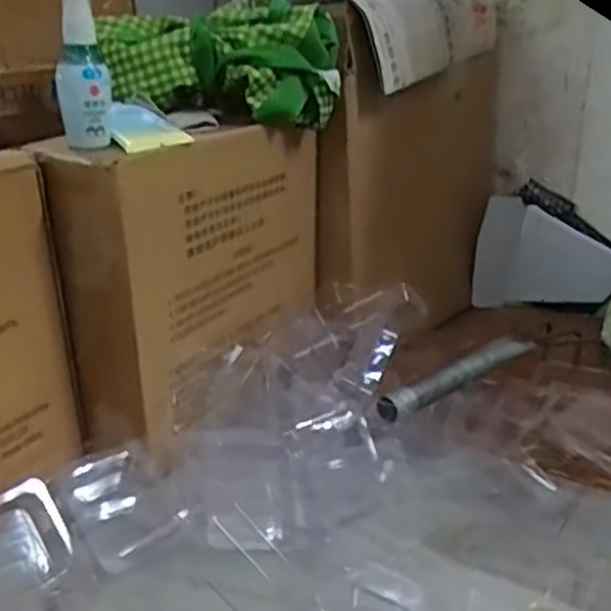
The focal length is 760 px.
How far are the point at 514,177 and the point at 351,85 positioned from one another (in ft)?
1.248

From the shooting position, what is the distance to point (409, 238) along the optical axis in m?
0.888

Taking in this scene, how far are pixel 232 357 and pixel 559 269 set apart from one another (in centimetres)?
53.6

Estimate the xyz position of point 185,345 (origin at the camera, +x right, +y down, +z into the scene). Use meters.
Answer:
(-0.100, 0.034, 0.632)

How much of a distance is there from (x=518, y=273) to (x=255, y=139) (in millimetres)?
480

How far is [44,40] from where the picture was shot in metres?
0.755

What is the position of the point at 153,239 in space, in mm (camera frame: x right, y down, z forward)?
(-116, -50, 577)

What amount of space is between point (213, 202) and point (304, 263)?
0.562 feet

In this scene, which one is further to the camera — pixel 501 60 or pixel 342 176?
pixel 501 60

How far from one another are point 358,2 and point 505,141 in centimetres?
37.9

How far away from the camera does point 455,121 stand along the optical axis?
914 millimetres

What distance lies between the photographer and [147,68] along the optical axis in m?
0.675

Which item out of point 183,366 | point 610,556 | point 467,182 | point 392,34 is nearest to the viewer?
point 610,556

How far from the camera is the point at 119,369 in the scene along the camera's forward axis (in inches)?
24.60

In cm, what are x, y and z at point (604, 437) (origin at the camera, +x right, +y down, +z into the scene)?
(26.7, 11.8, 68.0)

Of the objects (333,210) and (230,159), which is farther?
(333,210)

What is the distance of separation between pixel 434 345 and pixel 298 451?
372mm

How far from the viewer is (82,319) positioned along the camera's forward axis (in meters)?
0.610

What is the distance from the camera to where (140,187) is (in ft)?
1.825

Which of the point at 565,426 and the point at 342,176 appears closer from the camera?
the point at 565,426

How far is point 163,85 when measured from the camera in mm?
683

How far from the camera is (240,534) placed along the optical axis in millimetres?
534

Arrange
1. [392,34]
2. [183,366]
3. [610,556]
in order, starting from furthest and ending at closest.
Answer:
[392,34] → [183,366] → [610,556]
